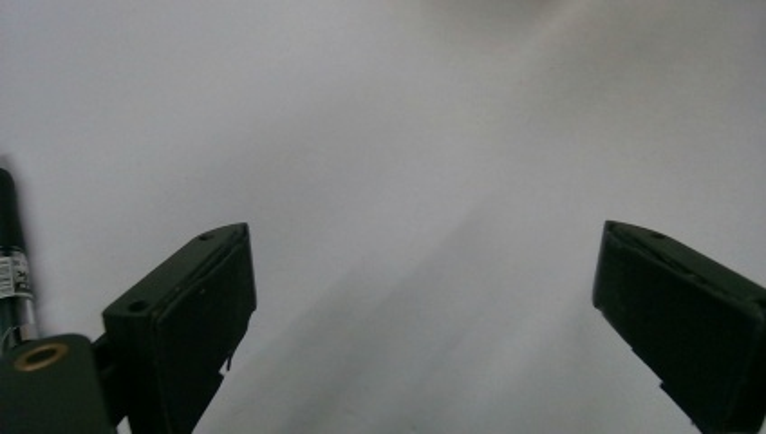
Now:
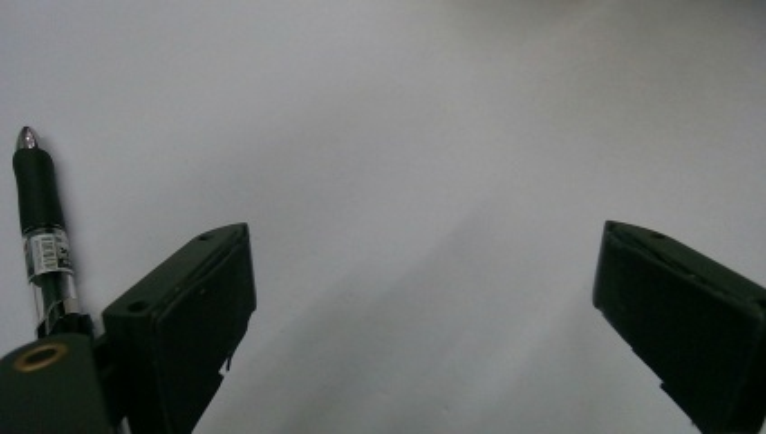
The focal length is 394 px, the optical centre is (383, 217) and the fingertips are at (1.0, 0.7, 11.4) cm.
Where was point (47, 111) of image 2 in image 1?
[10, 125]
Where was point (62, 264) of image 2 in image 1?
[19, 289]
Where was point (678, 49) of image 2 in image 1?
[659, 47]
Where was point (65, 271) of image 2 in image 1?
[22, 296]
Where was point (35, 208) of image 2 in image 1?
out of view
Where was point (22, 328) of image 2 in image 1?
out of view
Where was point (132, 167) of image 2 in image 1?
[96, 183]
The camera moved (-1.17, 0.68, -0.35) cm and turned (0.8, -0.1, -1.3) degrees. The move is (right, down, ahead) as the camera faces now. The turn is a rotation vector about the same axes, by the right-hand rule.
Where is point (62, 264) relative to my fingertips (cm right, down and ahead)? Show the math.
In image 1: (19, 289)
Lens distortion: small
Without the rotation = (19, 289) rotated by (-0.8, 0.1, 1.3) degrees = (18, 286)
Disparity in x = 18 − 62 = -44 px
Pixels from centre = 18 − 383 = -365 px
Depth = (focal length × move right − pixels from centre × move ahead) ÷ disparity = (394 × (-1.17) − (-365) × (-0.35)) ÷ (-44) = (-460.98 − 127.75) ÷ (-44) = -588.73 ÷ (-44) = 13.4 cm
Right of the camera ≈ -11.1 cm
Down from the camera ≈ 1.6 cm
Offset = (right, down, depth) − fingertips = (-11.1, 1.6, 13.4) − (1.0, 0.7, 11.4) = (-12.1, 0.9, 2.0) cm
Is that point where the fingertips would close? no
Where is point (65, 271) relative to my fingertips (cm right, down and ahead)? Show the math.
In image 1: (22, 296)
Lens distortion: small
Without the rotation = (22, 296) rotated by (-0.8, 0.1, 1.3) degrees = (21, 293)
Disparity in x = 21 − 65 = -44 px
Pixels from centre = 21 − 383 = -362 px
Depth = (focal length × move right − pixels from centre × move ahead) ÷ disparity = (394 × (-1.17) − (-362) × (-0.35)) ÷ (-44) = (-460.98 − 126.7) ÷ (-44) = -587.68 ÷ (-44) = 13.4 cm
Right of the camera ≈ -11.0 cm
Down from the camera ≈ 1.9 cm
Offset = (right, down, depth) − fingertips = (-11.0, 1.9, 13.4) − (1.0, 0.7, 11.4) = (-12.0, 1.2, 2.0) cm
Is that point where the fingertips would close? no
